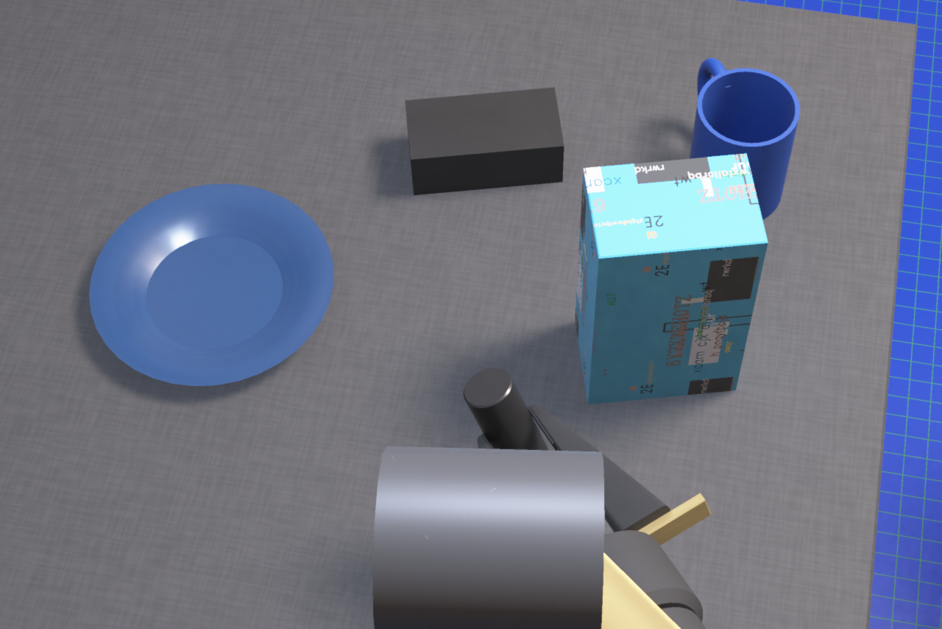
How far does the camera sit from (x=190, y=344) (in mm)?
1119

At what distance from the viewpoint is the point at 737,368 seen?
3.511 ft

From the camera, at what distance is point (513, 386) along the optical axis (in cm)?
91.9

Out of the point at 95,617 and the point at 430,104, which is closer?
the point at 95,617

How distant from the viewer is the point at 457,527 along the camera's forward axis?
63.3 cm

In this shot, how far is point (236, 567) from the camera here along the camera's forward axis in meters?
1.033

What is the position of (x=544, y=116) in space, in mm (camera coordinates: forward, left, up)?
(1172, -52, 139)

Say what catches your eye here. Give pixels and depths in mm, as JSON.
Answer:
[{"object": "box", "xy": [667, 276], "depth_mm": 973}, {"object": "cylinder", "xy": [502, 411], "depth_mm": 917}]

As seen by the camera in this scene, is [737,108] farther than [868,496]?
Yes

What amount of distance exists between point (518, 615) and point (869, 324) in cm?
55.6

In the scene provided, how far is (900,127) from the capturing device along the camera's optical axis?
121.2 centimetres

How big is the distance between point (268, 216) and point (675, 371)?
0.309m

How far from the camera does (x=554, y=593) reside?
631 mm

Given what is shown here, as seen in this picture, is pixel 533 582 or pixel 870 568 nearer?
pixel 533 582

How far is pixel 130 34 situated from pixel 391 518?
74.4 cm

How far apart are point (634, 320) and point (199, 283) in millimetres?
318

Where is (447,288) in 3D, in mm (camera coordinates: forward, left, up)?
(1144, 16, 18)

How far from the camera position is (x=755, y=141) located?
3.888 feet
